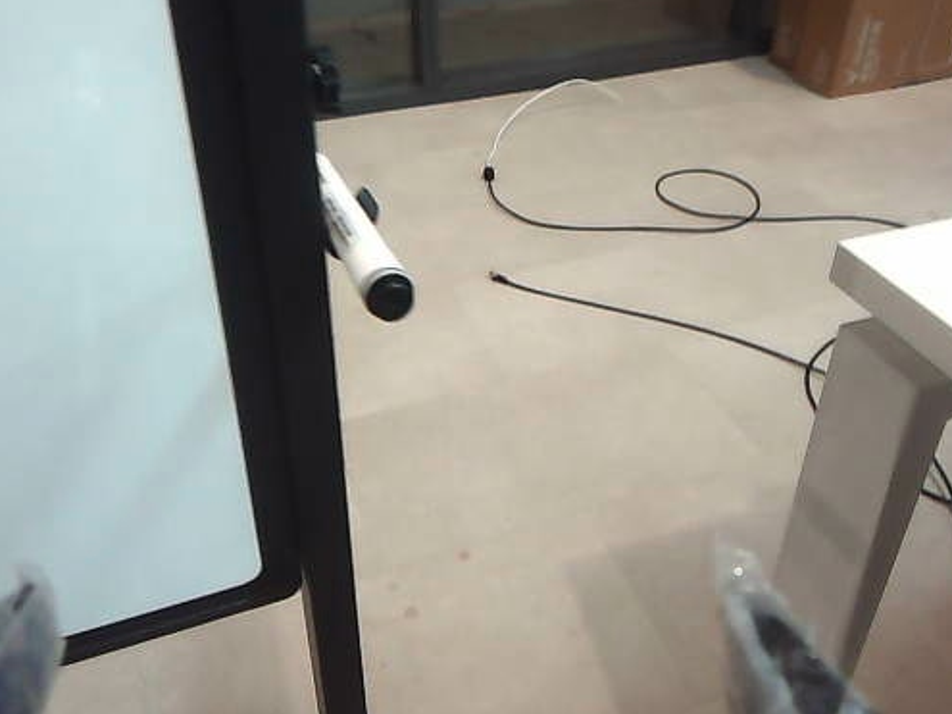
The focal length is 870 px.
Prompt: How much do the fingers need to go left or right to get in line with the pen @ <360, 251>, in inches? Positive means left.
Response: 1.1

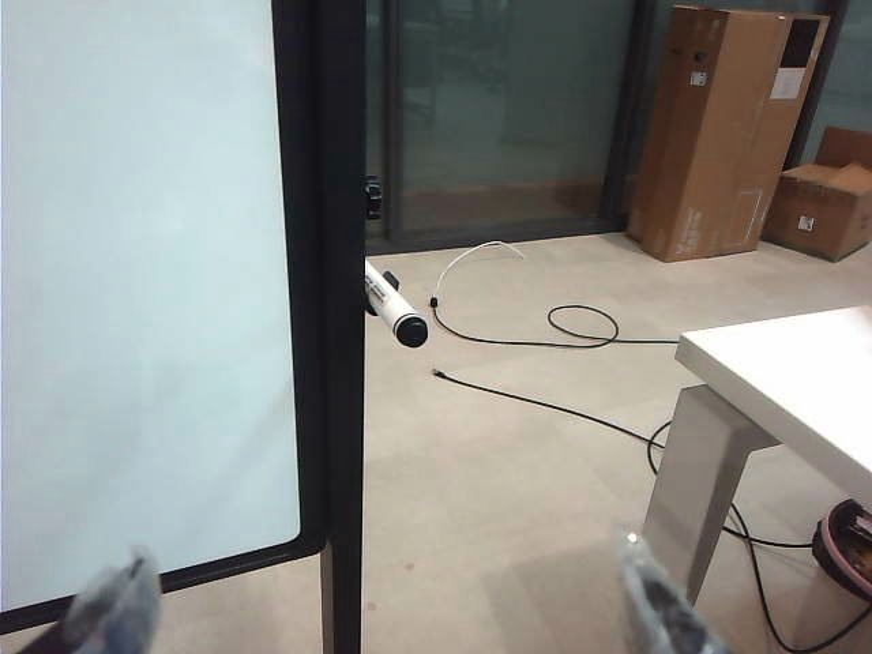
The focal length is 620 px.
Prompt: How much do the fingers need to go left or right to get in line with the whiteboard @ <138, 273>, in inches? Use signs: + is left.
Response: 5.2

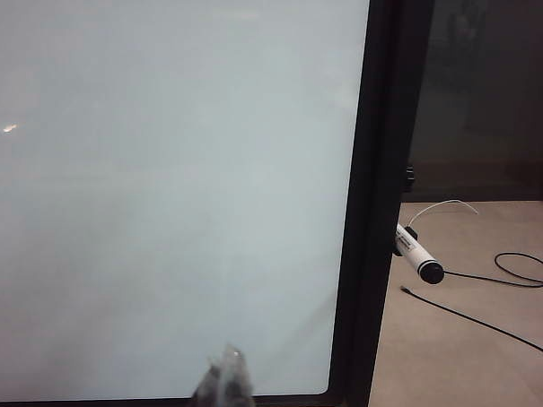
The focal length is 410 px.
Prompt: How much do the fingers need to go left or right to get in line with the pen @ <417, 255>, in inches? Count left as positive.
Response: -4.5

